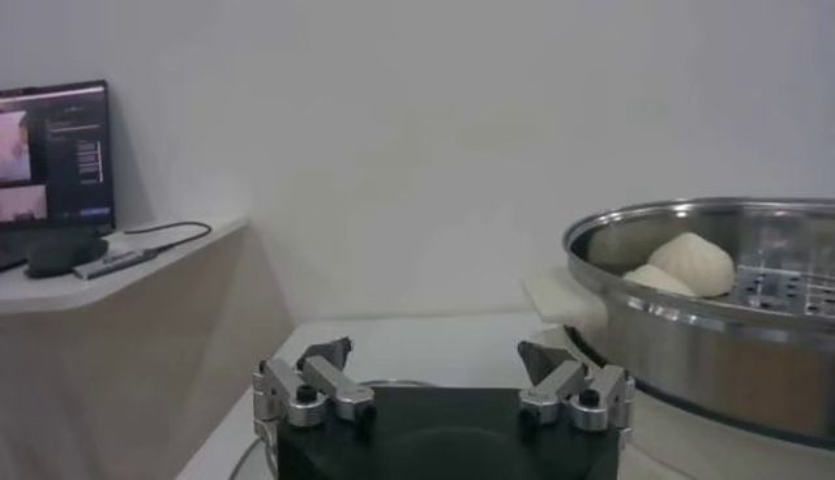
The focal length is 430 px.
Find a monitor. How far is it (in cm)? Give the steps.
Location: (56, 175)
Opposite edges: (57, 86), (57, 227)
Size in pixels = 227 - 86 = 141 px
Actual size ~ 24.5 cm
Distance from the camera = focal length * actual size / size in pixels = 430 * 24.5 / 141 = 74.7 cm
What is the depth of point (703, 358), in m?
0.244
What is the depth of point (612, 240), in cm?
43.6
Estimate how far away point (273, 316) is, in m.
0.802
